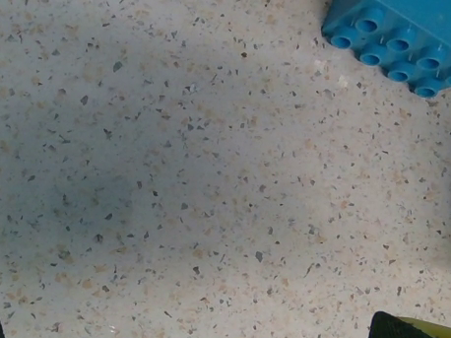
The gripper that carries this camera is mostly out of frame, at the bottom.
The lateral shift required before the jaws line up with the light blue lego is 8 centimetres to the right.
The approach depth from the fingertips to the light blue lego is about 10 centimetres.
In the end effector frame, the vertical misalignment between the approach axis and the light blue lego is 6 centimetres up.
